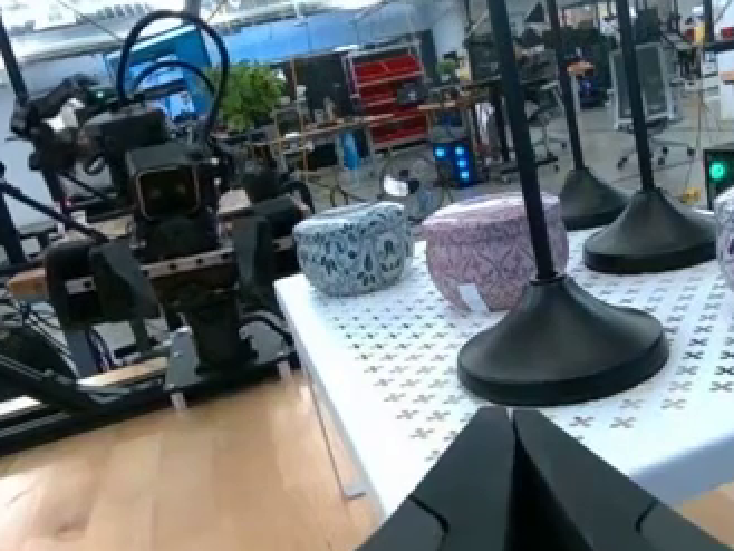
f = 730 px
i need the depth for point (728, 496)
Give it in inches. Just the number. 14.8
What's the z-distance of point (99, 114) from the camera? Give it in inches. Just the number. 24.8
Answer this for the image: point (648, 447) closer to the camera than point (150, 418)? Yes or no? yes
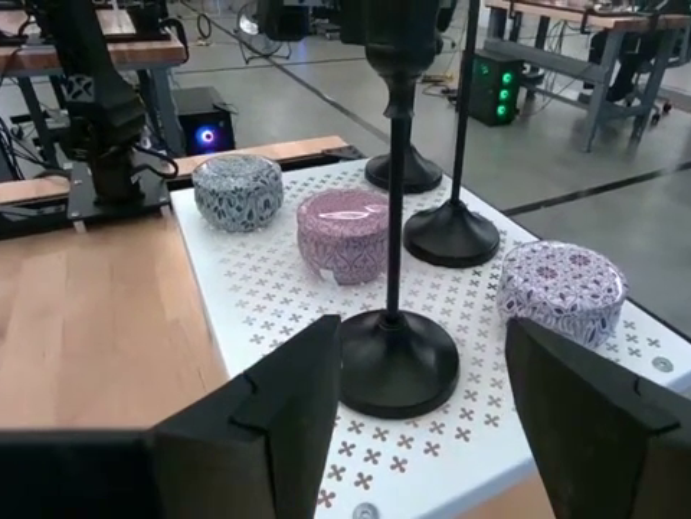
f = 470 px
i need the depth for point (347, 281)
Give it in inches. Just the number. 11.0
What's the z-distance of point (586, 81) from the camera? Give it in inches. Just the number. 115.0
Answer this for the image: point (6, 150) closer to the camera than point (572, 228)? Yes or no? yes
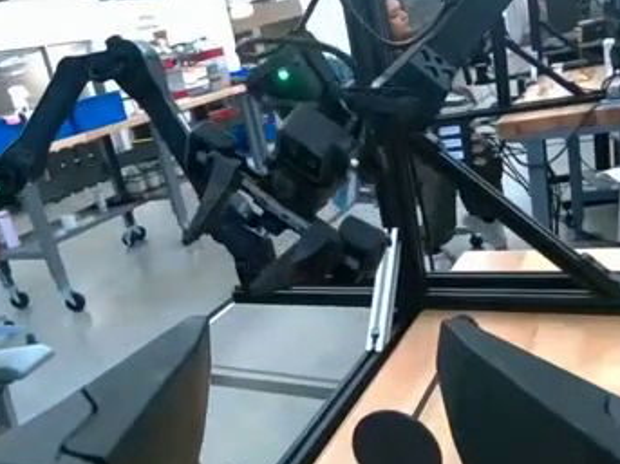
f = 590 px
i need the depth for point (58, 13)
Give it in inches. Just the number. 200.6
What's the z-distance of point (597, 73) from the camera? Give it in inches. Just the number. 81.9
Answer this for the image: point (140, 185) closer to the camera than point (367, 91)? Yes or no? no
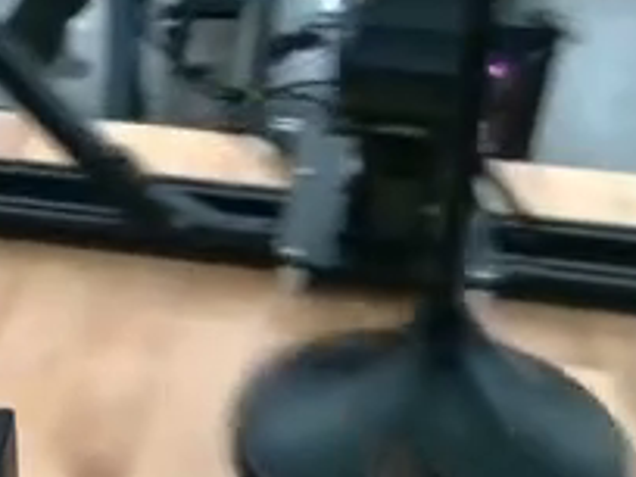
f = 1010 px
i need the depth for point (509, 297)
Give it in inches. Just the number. 24.5
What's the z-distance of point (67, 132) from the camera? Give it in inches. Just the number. 23.0
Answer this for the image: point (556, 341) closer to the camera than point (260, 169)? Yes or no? yes
